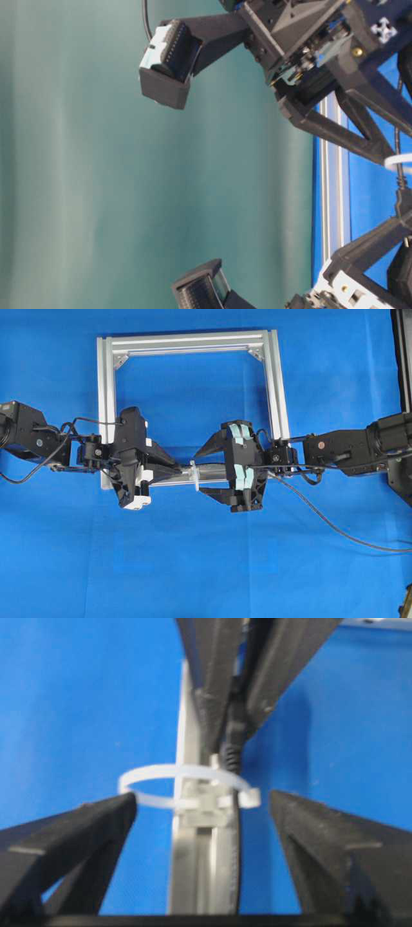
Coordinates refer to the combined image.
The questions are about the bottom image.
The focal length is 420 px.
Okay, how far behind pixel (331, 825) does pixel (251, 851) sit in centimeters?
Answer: 12.5 cm.
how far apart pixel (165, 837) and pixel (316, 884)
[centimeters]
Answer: 11.5 cm.
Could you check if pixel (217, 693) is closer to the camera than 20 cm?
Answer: Yes.
